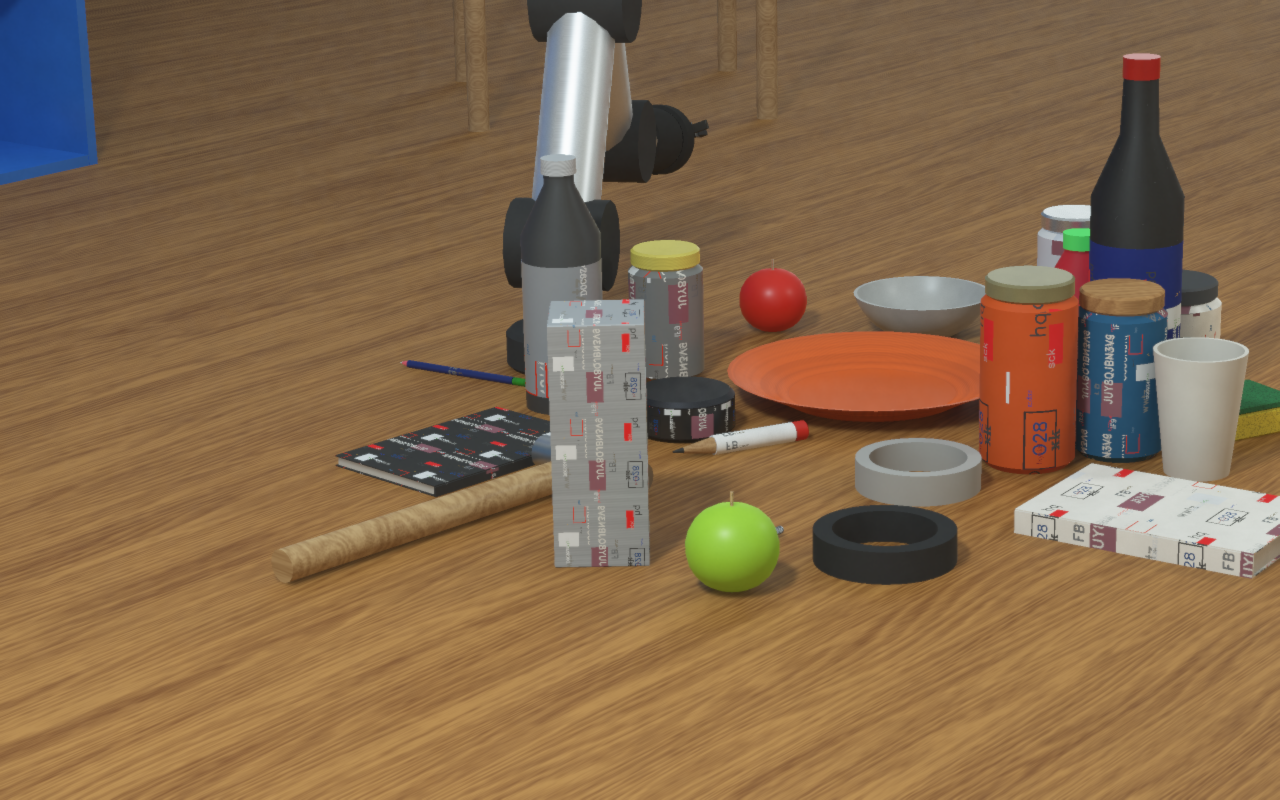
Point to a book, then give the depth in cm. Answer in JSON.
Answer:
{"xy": [452, 452], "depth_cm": 220.0}

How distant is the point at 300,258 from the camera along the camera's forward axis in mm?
2895

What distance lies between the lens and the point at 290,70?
404.0 centimetres

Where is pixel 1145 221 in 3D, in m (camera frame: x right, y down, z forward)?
(0.409, -0.144, 2.208)

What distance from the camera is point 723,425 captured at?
224.6 centimetres

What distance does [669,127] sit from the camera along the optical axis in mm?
2793

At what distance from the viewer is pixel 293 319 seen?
2.651 meters

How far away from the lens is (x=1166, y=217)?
87.09 inches

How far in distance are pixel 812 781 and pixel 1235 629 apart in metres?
0.372

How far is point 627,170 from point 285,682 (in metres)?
1.015

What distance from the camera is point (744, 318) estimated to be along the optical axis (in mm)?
2617

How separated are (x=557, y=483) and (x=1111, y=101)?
74.85 inches

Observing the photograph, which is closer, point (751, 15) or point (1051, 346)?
point (1051, 346)

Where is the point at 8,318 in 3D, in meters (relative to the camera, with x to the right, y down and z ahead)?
(-0.620, -0.080, 2.680)

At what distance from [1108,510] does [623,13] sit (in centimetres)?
71.7

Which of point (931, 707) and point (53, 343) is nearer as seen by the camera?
point (931, 707)

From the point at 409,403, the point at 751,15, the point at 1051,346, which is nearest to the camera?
the point at 1051,346

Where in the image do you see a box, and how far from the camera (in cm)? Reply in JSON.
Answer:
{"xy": [598, 433], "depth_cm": 193.2}

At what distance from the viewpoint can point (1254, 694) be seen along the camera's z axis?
1.712m
